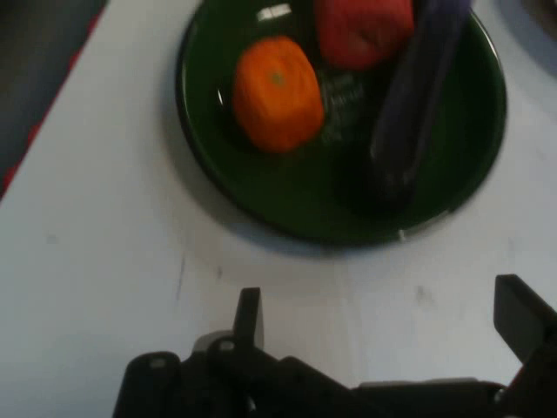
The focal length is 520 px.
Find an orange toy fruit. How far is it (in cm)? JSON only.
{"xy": [277, 104], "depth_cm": 32.5}
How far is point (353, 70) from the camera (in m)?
0.386
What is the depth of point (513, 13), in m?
0.416
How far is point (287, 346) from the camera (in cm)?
32.8
